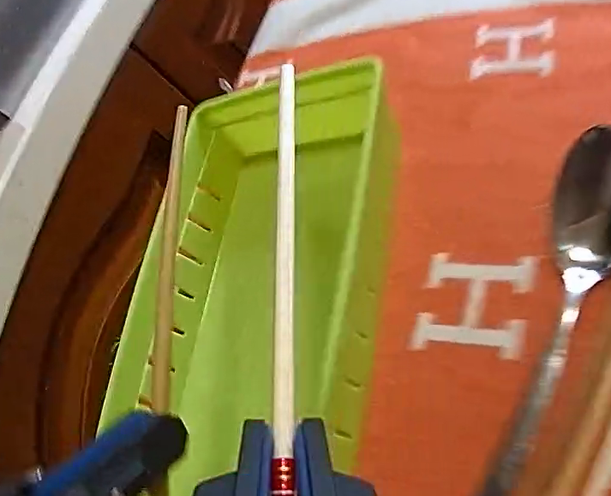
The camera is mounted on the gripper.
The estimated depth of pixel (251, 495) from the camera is 8.7 cm.
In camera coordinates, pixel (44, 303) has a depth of 33.6 cm.
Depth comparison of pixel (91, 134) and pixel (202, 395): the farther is pixel (91, 134).
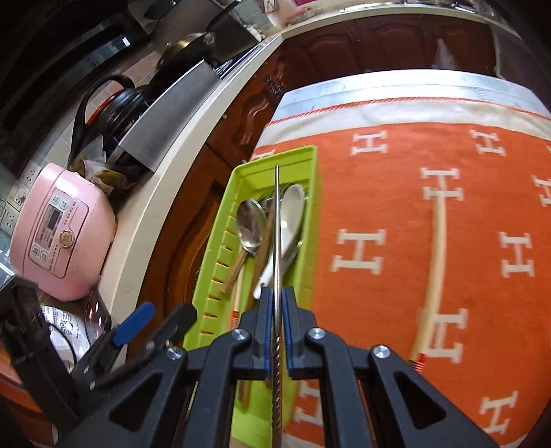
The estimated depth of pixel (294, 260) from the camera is 21.2 cm.
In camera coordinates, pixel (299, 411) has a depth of 14.2 cm.
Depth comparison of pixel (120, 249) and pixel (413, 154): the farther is pixel (120, 249).
